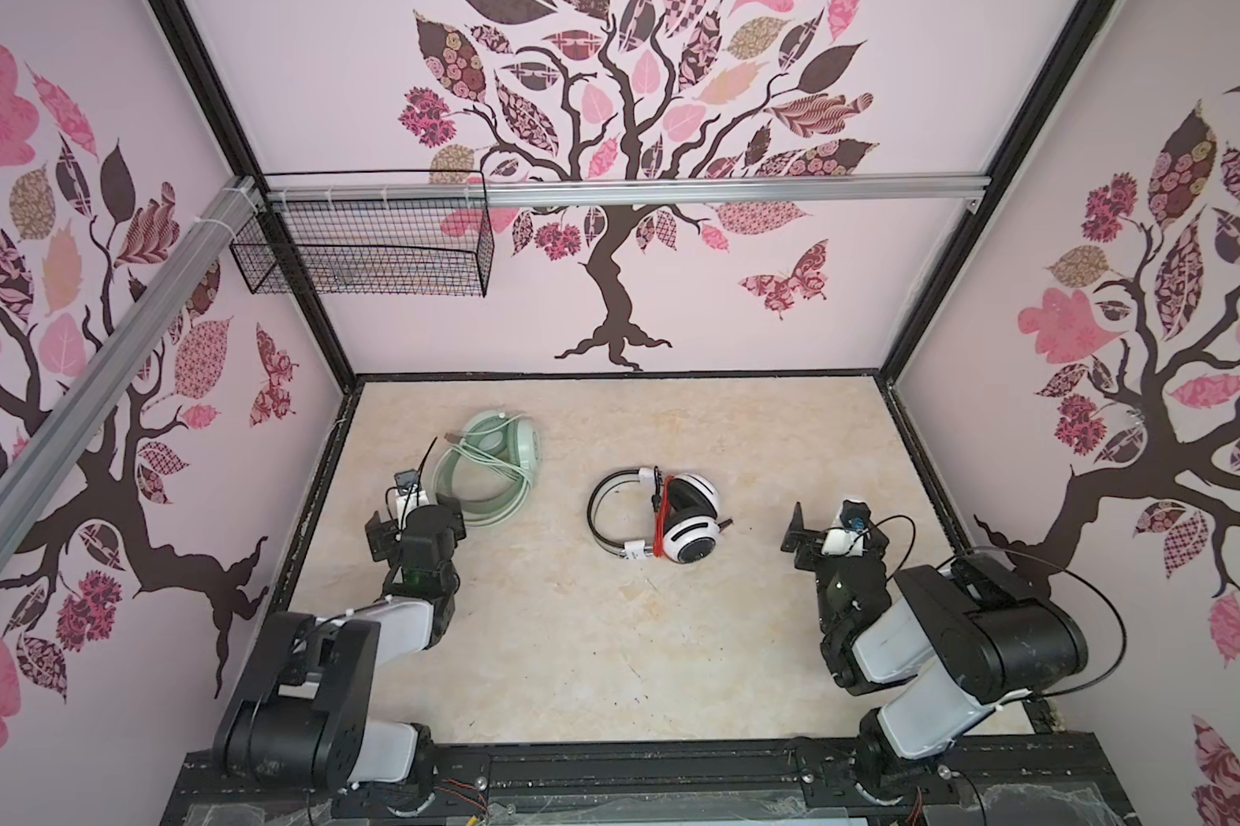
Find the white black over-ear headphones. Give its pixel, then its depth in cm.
(690, 522), 89.9 cm
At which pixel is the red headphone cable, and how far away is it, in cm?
(663, 497), 95.2 cm
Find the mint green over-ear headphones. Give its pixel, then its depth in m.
(489, 471), 1.064 m
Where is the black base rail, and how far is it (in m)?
(240, 784), 0.768 m
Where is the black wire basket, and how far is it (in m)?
(426, 232), 0.959 m
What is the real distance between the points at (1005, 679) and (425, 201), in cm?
95.3
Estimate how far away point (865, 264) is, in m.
1.09
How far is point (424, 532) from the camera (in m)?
0.70
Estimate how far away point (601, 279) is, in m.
1.11
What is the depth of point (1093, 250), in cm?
77.5
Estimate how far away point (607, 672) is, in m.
0.85
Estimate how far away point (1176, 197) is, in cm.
66.5
